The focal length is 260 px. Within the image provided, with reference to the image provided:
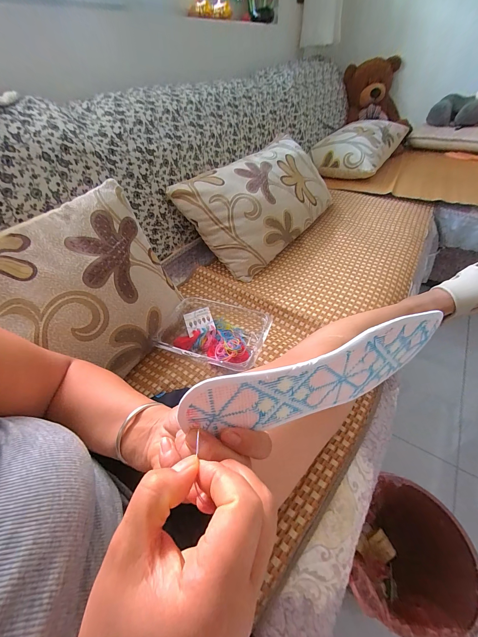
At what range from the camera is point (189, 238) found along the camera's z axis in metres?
0.826

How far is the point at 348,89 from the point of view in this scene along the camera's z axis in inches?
64.50

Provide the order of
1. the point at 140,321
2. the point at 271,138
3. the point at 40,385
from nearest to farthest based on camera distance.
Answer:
the point at 40,385 < the point at 140,321 < the point at 271,138

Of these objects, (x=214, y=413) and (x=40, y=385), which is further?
(x=40, y=385)

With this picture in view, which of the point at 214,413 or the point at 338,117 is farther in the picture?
the point at 338,117

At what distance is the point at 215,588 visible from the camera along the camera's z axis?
4.20 inches

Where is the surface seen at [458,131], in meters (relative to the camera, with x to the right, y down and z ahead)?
(1.266, -1.082, 1.477)

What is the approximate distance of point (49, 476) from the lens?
0.190 metres

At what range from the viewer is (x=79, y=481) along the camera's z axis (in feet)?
0.661

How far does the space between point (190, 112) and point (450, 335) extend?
4.938ft

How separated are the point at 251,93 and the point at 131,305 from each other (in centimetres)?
106.7

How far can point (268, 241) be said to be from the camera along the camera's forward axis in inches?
30.49

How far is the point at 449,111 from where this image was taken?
4.808 feet

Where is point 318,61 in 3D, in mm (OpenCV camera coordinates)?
(515, -1678, 1668)

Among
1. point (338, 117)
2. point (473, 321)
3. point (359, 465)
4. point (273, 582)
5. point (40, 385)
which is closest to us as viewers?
point (40, 385)

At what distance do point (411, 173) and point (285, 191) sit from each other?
0.871 meters

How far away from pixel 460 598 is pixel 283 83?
177.7cm

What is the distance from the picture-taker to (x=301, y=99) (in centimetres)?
122.9

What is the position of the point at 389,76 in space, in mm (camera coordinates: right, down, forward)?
(924, -1484, 1569)

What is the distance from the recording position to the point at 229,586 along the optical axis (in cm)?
10.8

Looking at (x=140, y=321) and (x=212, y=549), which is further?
(x=140, y=321)

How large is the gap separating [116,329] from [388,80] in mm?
2195
